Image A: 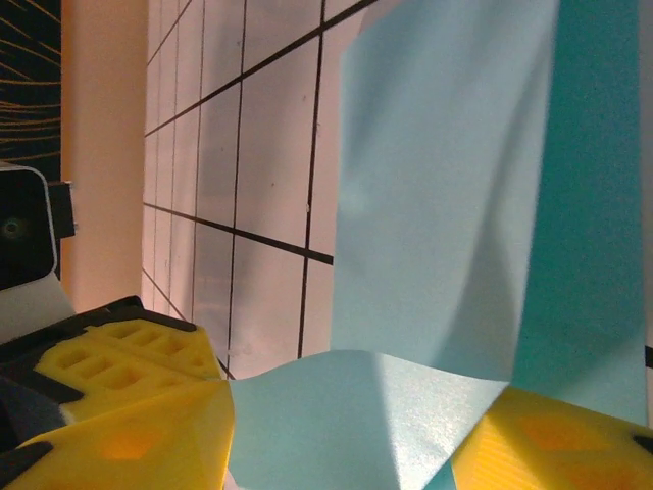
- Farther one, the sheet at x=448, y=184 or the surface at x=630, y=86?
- The sheet at x=448, y=184.
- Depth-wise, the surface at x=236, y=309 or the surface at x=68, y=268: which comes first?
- The surface at x=236, y=309.
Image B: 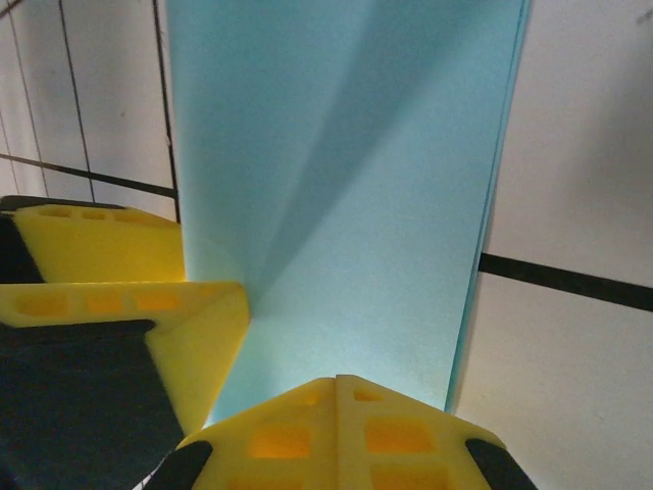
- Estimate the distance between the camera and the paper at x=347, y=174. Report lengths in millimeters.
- About 99 mm.
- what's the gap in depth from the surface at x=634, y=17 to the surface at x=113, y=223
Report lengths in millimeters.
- About 83 mm.
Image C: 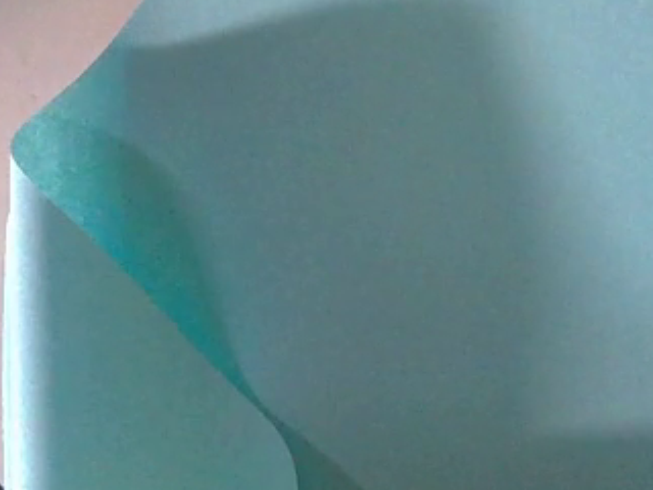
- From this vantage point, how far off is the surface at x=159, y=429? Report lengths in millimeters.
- About 101 mm.
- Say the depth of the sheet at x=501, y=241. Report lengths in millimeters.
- About 97 mm.
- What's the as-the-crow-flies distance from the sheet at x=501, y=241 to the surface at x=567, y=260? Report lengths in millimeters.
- About 8 mm.
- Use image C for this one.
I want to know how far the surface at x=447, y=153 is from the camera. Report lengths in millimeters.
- About 102 mm.
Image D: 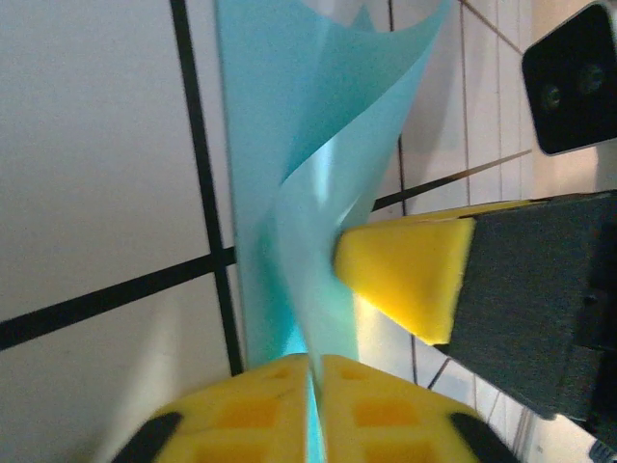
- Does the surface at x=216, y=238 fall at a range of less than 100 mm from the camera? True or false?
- True.
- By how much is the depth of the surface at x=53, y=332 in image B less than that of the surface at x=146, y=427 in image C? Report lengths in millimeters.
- 22 mm.
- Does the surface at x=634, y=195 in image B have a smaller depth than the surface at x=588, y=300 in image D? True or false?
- True.
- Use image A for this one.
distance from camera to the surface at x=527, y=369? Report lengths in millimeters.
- About 97 mm.
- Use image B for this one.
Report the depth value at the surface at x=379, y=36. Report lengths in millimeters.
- About 85 mm.
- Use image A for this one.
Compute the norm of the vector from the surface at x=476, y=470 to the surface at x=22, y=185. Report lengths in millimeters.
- About 165 mm.
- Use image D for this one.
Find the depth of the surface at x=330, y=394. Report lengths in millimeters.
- About 71 mm.
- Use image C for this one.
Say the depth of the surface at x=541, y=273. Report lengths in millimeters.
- About 94 mm.
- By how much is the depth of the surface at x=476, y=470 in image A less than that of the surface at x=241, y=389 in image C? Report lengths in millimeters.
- 30 mm.
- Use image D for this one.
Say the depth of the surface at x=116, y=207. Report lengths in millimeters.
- About 66 mm.
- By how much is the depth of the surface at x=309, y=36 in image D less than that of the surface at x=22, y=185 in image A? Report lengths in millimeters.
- 35 mm.
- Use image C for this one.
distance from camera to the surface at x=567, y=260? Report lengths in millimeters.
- About 94 mm.
